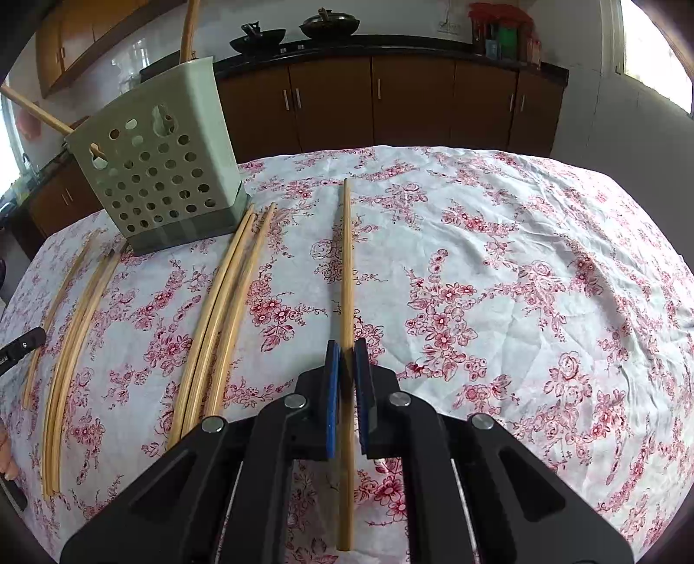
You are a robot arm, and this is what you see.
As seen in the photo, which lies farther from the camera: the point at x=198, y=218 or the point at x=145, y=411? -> point at x=198, y=218
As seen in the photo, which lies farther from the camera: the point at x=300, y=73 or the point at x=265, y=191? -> point at x=300, y=73
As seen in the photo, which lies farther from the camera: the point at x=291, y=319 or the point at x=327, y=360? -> point at x=291, y=319
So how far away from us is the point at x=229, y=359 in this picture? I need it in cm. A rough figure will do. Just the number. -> 13
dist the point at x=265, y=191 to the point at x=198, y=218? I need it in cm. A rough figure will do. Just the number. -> 8
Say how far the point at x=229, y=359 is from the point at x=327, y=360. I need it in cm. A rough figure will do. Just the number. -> 7
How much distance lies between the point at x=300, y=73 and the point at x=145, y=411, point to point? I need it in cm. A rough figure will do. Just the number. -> 134
